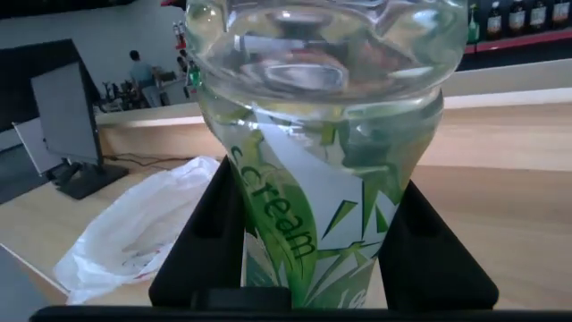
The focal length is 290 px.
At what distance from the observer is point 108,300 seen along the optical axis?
0.432 metres

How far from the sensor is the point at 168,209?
2.189 ft

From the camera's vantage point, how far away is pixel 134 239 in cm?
59.8

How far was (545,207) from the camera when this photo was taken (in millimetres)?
431

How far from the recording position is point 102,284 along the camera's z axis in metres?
0.440

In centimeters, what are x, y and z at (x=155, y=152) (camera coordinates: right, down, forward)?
(-48.5, -3.9, 110.1)

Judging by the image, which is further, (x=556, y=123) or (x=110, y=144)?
(x=110, y=144)

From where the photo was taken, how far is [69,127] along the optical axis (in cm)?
95.3

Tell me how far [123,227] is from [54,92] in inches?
27.78

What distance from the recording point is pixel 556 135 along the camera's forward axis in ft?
1.536

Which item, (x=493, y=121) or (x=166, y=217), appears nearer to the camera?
(x=493, y=121)

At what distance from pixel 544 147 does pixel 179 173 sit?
70.6cm

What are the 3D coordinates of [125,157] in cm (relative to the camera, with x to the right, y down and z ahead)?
(-63.8, -2.0, 117.7)

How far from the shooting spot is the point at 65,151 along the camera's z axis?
106.9 cm

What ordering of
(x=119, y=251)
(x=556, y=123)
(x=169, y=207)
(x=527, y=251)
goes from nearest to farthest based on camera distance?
(x=527, y=251)
(x=556, y=123)
(x=119, y=251)
(x=169, y=207)

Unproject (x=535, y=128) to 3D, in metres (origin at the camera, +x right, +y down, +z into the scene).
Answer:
(0.411, -0.057, 0.477)

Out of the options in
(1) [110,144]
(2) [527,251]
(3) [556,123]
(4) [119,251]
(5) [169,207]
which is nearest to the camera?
(2) [527,251]

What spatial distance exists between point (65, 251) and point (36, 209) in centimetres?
43.1

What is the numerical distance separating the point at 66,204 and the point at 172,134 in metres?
0.389

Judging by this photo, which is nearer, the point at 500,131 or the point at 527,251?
the point at 527,251

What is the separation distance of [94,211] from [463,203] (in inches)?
35.25

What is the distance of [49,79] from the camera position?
993 mm

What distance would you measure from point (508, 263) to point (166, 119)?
2.530ft
